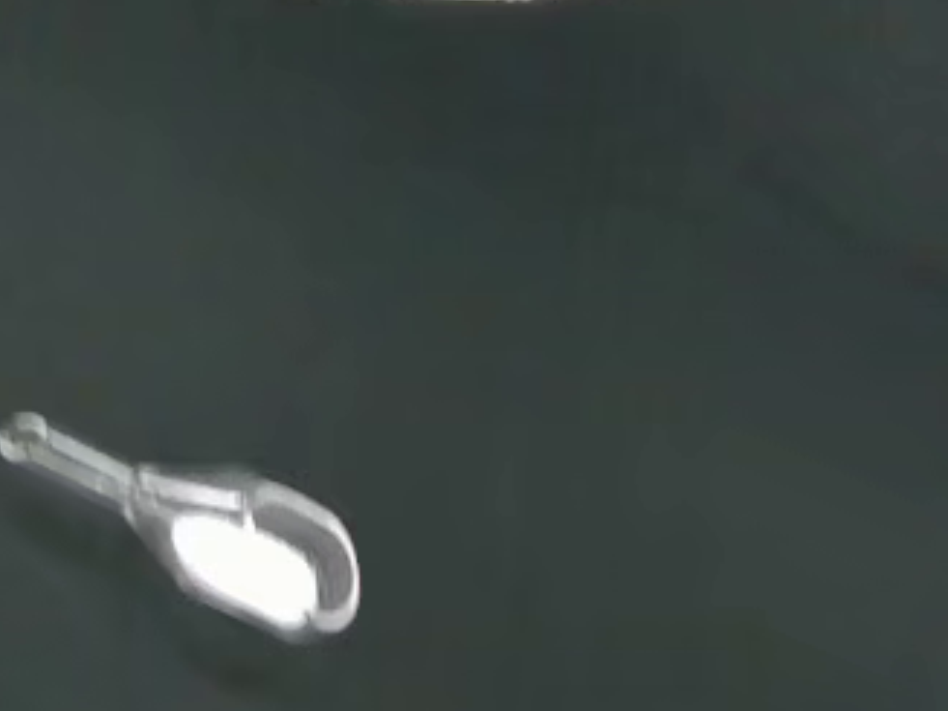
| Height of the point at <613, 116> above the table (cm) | 0.0 |
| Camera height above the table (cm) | 39.2 |
